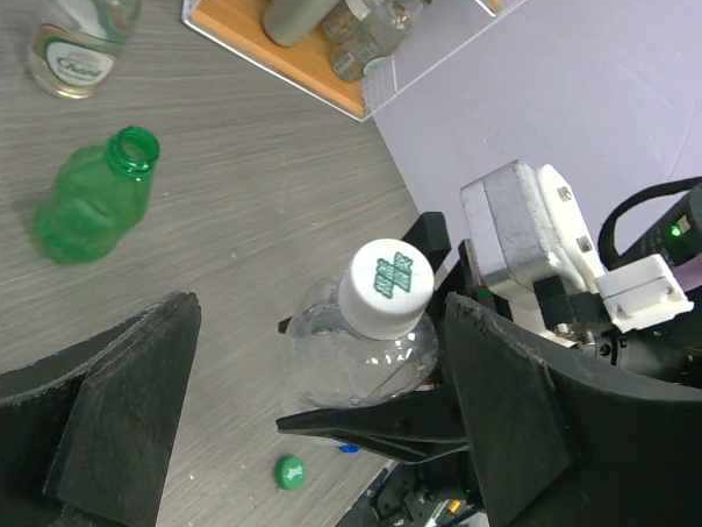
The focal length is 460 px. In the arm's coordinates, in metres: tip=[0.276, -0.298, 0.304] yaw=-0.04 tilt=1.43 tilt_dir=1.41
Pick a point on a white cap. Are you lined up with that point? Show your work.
White cap: pixel (385, 291)
Where the gripper would land if lowered vertically: (76, 418)
Gap right in the image ≈ 0.014 m
Gap up in the image ≈ 0.004 m
Image right, in the arm's axes = (cos(yaw), sin(yaw)) = (cos(-0.04), sin(-0.04)) = (0.999, -0.040)
Image up, in the arm's axes = (-sin(yaw), cos(yaw)) = (0.040, 0.999)
Move = gap right × image right + gap up × image up = 0.014 × (0.999, -0.040) + 0.004 × (0.040, 0.999) = (0.014, 0.003) m
Target = tip + move = (0.276, -0.298) + (0.014, 0.003) = (0.290, -0.295) m
Length of the move = √(0.014² + 0.003²) = 0.014 m
Lined up (within 0.02 m)? 0.014 < 0.02, so yes
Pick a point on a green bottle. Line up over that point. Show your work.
Green bottle: pixel (95, 201)
Where the gripper would land if lowered vertically: (76, 418)
Gap right in the image ≈ -0.047 m (measured in the arm's xy plane; from this camera angle, the point appears right of the landing spot)
Gap up in the image ≈ 0.114 m
Image right, in the arm's axes = (cos(yaw), sin(yaw)) = (cos(-0.04), sin(-0.04)) = (0.999, -0.040)
Image up, in the arm's axes = (-sin(yaw), cos(yaw)) = (0.040, 0.999)
Move = gap right × image right + gap up × image up = -0.047 × (0.999, -0.040) + 0.114 × (0.040, 0.999) = (-0.042, 0.116) m
Target = tip + move = (0.276, -0.298) + (-0.042, 0.116) = (0.234, -0.182) m
Length of the move = √((-0.042)² + 0.116²) = 0.123 m
Lined up before the move (within 0.02 m)? 0.123 ≥ 0.02, so no
